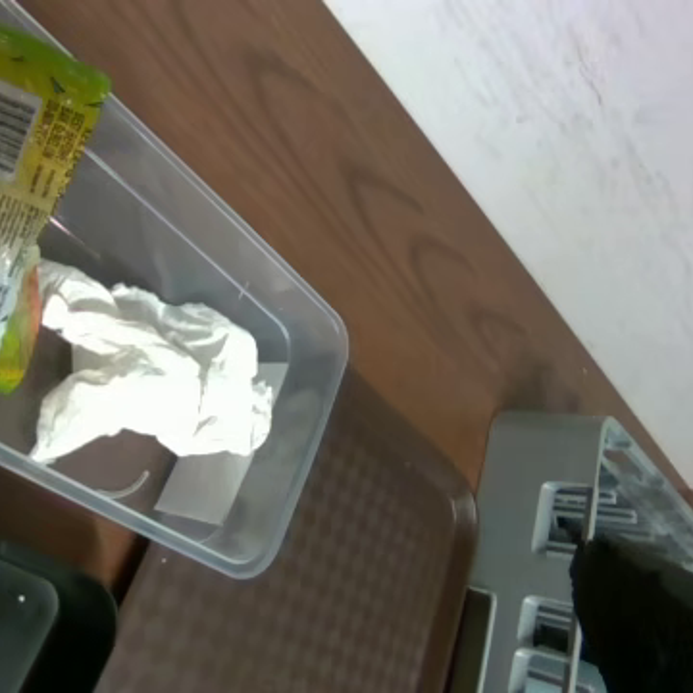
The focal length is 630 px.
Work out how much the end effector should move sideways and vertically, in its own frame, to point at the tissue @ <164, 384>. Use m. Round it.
0.05 m to the left and 0.07 m down
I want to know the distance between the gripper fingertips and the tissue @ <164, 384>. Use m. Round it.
0.20 m
